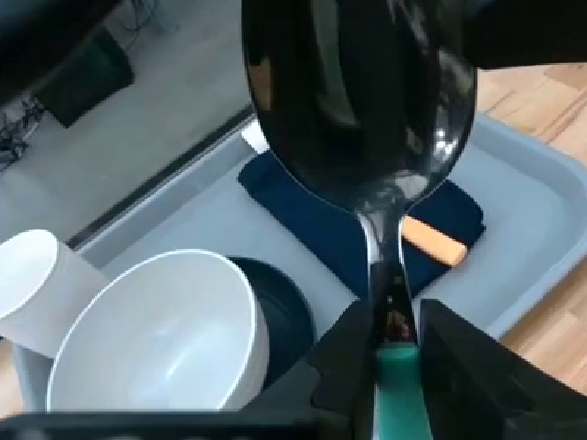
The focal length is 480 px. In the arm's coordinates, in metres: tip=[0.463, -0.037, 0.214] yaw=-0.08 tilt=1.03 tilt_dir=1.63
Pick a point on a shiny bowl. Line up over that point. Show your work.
Shiny bowl: at (363, 91)
Spot straight below the gripper: (402, 324)
Gap right in the picture ≈ 0.002 m
Gap up in the picture ≈ 0.023 m
Picture right, in the arm's axes = (cos(yaw), sin(yaw)) = (cos(-0.08), sin(-0.08)) = (0.997, -0.080)
Picture up, in the arm's axes = (-sin(yaw), cos(yaw)) = (0.080, 0.997)
Move = gap right × picture right + gap up × picture up = 0.002 × (0.997, -0.080) + 0.023 × (0.080, 0.997) = (0.004, 0.023) m
Goal = tip + move = (0.463, -0.037) + (0.004, 0.023) = (0.467, -0.014) m
Distance to move = √(0.004² + 0.023²) = 0.023 m
Lined up before the move (within 0.02 m)? 0.023 ≥ 0.02, so no
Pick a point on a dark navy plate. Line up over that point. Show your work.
Dark navy plate: at (282, 302)
Spot straight below the gripper: (402, 324)
Gap right in the picture ≈ -0.113 m
Gap up in the picture ≈ 0.132 m
Picture right, in the arm's axes = (cos(yaw), sin(yaw)) = (cos(-0.08), sin(-0.08)) = (0.997, -0.080)
Picture up, in the arm's axes = (-sin(yaw), cos(yaw)) = (0.080, 0.997)
Move = gap right × picture right + gap up × picture up = -0.113 × (0.997, -0.080) + 0.132 × (0.080, 0.997) = (-0.102, 0.141) m
Goal = tip + move = (0.463, -0.037) + (-0.102, 0.141) = (0.361, 0.104) m
Distance to move = √((-0.102)² + 0.141²) = 0.174 m
Lined up before the move (within 0.02 m)? 0.174 ≥ 0.02, so no
